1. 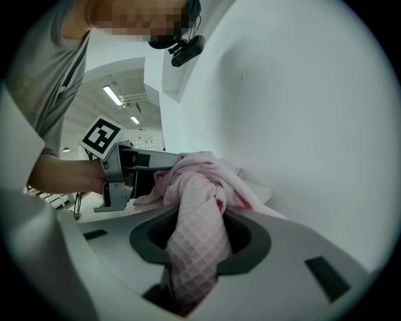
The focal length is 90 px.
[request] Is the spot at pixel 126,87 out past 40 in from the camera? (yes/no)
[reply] yes
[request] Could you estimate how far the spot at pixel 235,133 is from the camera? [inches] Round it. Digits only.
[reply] 10
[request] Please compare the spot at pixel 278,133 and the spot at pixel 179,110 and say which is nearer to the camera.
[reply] spot at pixel 278,133
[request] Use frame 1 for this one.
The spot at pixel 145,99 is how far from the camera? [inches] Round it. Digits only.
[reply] 103
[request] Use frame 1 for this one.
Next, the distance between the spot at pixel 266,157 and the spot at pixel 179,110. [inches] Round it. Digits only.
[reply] 35
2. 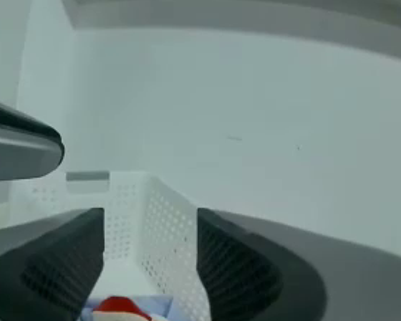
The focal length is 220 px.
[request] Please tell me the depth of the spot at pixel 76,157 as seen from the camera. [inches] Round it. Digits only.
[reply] 26
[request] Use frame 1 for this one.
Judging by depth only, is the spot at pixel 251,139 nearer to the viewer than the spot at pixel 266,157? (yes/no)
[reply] no
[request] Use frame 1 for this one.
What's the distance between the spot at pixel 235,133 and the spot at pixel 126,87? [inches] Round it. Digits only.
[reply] 151
